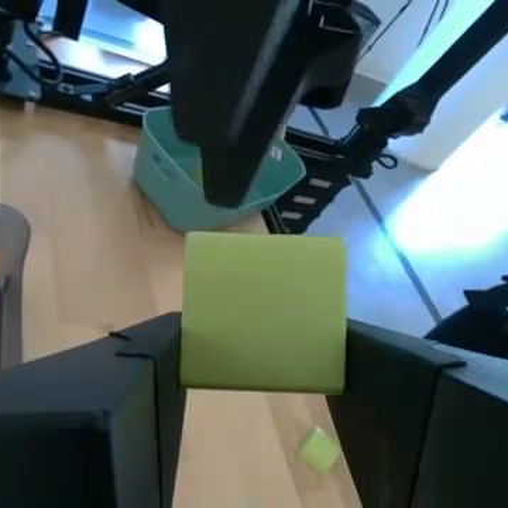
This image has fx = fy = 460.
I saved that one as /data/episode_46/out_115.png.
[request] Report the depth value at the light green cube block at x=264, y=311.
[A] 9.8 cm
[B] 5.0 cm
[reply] A
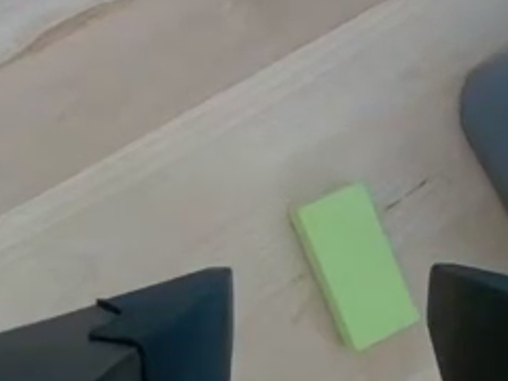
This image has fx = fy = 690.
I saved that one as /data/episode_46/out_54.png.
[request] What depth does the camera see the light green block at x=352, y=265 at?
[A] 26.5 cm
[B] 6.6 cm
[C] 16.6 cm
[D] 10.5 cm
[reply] A
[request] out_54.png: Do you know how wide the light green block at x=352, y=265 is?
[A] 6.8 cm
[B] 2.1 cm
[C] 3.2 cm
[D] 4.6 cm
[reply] C
